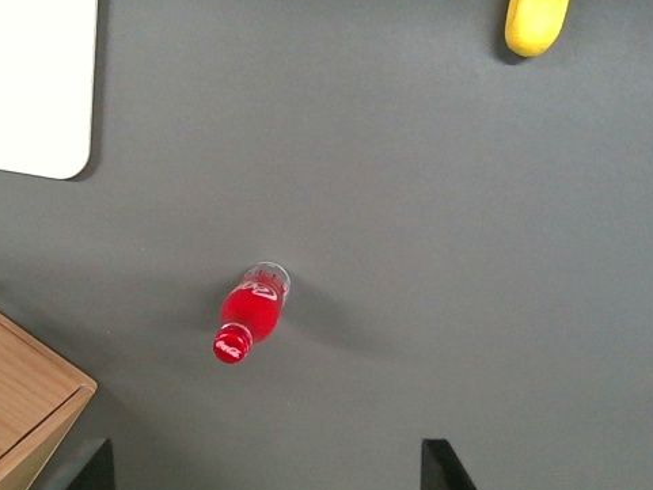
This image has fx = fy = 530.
Estimate the camera's range to pixel (435, 359). Answer: The range from the camera to pixel (435, 359) is 61.2 centimetres.
Find the real distance, not the image one, between pixel (257, 409) and the yellow lemon at (536, 2). Answer: distance from pixel (257, 409) to the yellow lemon at (536, 2) is roughly 52.2 centimetres
Give a pixel on a red bottle, and its distance along the optical axis in centimetres. Answer: (247, 311), 45.8 centimetres
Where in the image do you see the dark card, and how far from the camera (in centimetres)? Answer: I can't spot any dark card.
